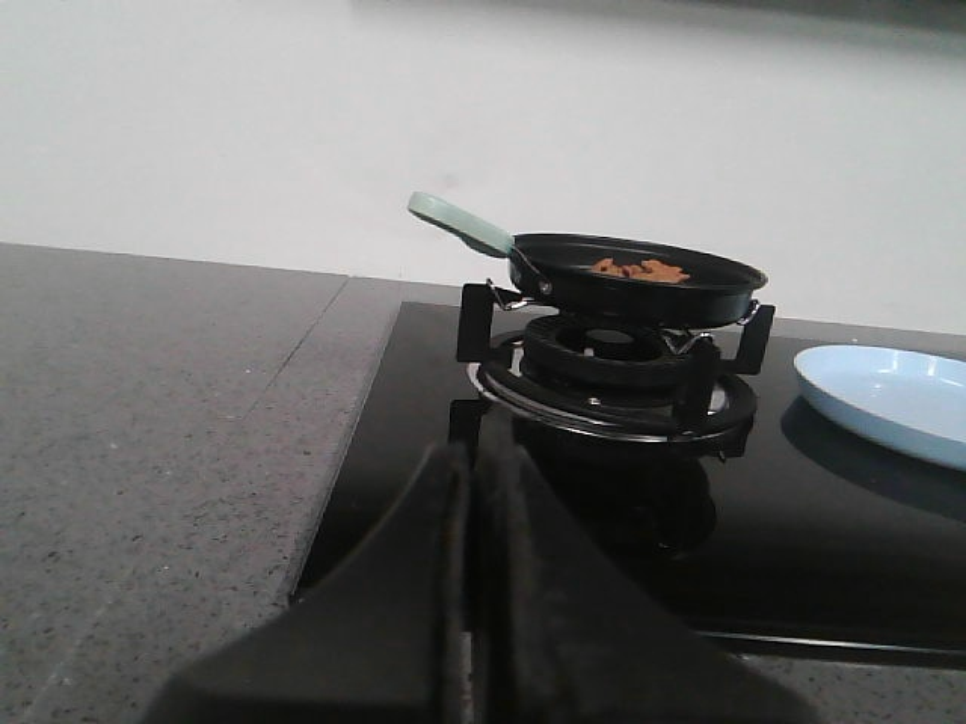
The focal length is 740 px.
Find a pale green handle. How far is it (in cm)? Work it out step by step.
Location: (461, 222)
Endpoints: (410, 200), (511, 251)
Span in the image = √((511 − 410)² + (251 − 200)²) = 113 px
True span ≈ 6.2 cm
Distance from the camera = focal length × true span ÷ span in the image = 740 × 6.2 ÷ 113 = 40.6 cm
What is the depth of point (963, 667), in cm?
25.9
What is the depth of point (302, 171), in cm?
71.2
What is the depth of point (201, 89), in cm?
68.5
